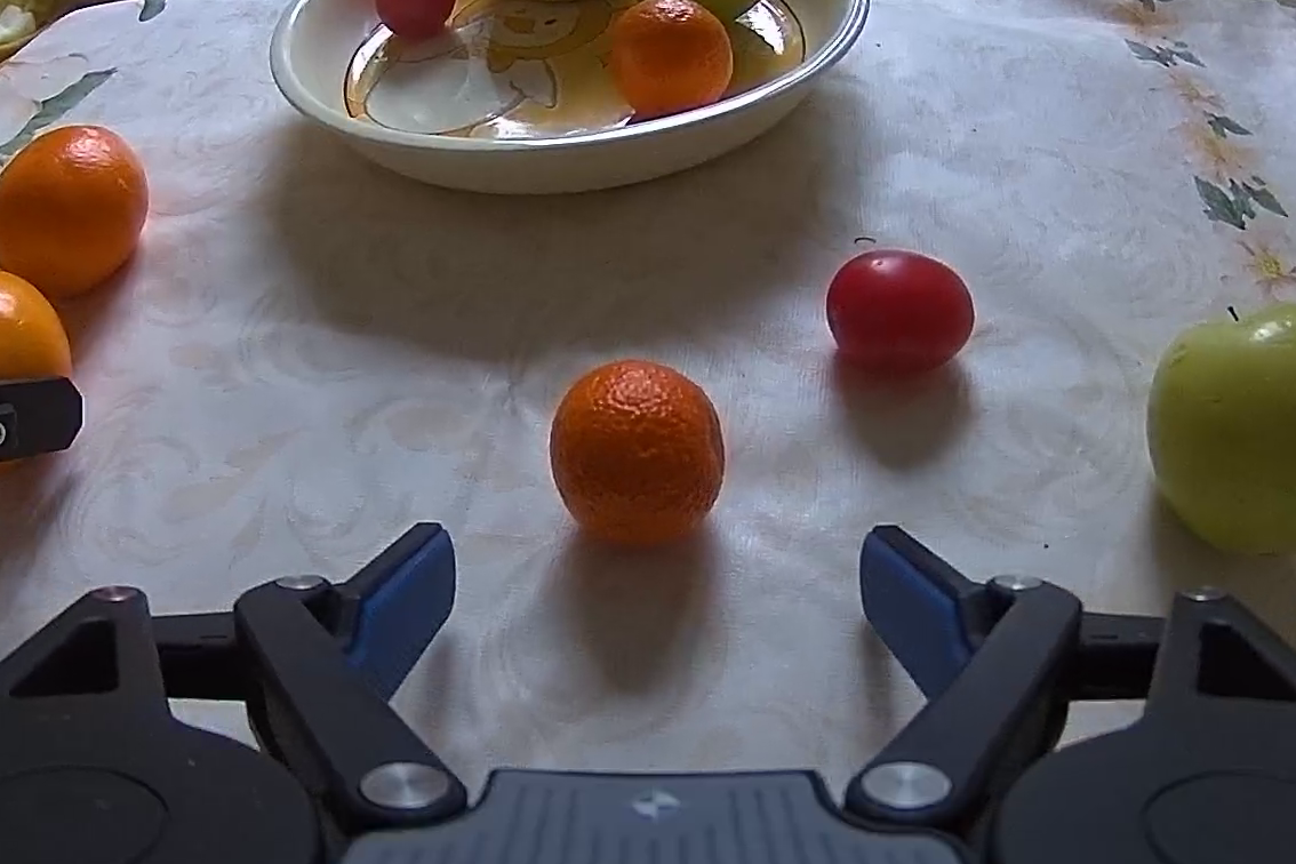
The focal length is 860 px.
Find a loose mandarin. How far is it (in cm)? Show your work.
Location: (638, 449)
Opposite edges: (637, 360), (637, 549)
Size in pixels = 549 − 360 = 189 px
True size ≈ 3.6 cm
Distance = focal length × true size / size in pixels = 860 × 3.6 / 189 = 16.4 cm
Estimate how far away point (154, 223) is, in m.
0.24
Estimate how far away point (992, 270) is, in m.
0.21
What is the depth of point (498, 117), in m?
0.26
